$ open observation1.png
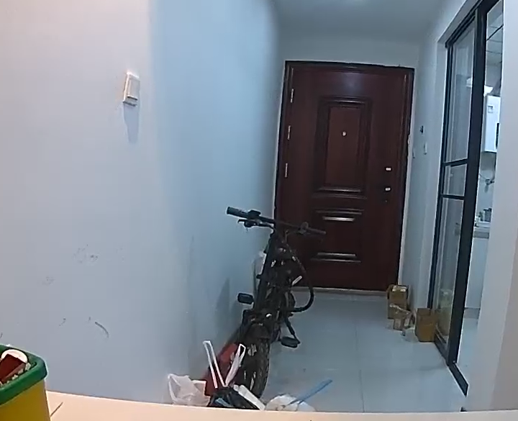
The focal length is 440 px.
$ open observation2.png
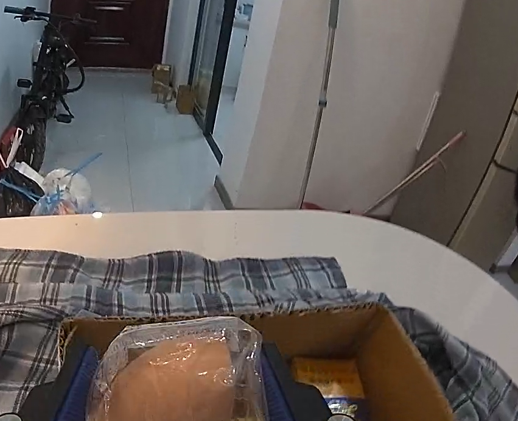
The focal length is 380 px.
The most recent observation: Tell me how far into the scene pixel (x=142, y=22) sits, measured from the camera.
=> It's roughly 11.2 ft from the lens.
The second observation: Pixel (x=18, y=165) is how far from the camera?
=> Close to 4.8 ft.
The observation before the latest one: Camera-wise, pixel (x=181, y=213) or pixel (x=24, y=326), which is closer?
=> Closer: pixel (x=24, y=326)
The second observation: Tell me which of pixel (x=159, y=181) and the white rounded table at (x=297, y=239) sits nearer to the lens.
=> The white rounded table at (x=297, y=239) is the nearer one.
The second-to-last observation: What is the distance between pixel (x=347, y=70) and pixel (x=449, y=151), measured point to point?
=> My estimate is 5.2 ft.
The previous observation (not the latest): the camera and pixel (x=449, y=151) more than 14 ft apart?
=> nope
